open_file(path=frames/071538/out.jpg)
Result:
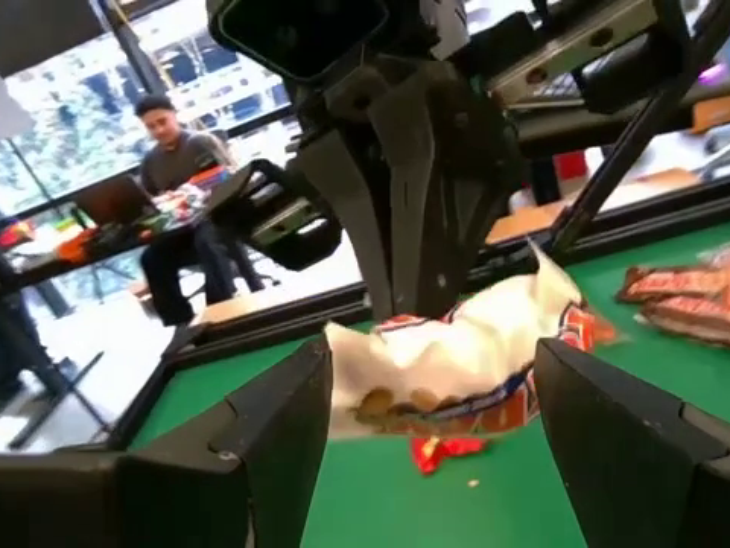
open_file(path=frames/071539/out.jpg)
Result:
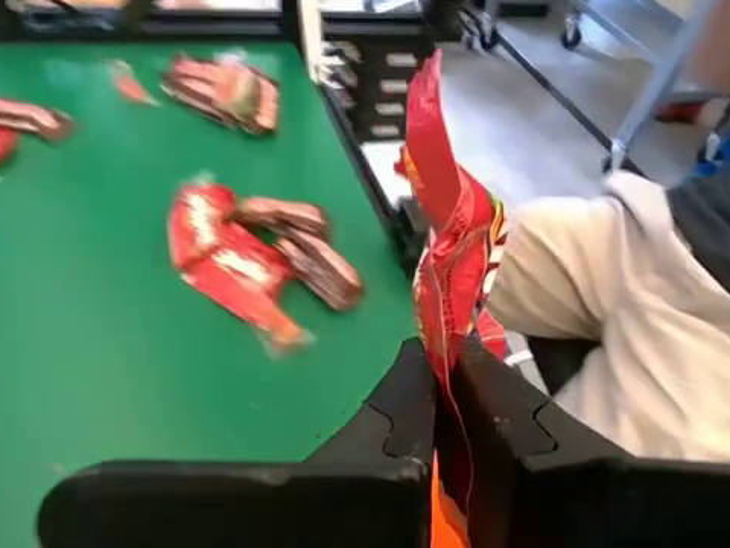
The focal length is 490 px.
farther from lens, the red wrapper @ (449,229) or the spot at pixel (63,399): spot at pixel (63,399)
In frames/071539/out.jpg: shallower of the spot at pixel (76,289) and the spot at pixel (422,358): spot at pixel (422,358)
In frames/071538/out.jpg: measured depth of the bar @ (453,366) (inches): 4.6
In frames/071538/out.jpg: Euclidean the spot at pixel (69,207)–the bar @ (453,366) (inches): 91.5
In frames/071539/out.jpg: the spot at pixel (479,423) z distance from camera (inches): 2.8
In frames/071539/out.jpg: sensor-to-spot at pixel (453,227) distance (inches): 3.7
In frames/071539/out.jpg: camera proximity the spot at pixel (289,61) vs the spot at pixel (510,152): spot at pixel (289,61)
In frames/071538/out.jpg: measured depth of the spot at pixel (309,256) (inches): 9.3
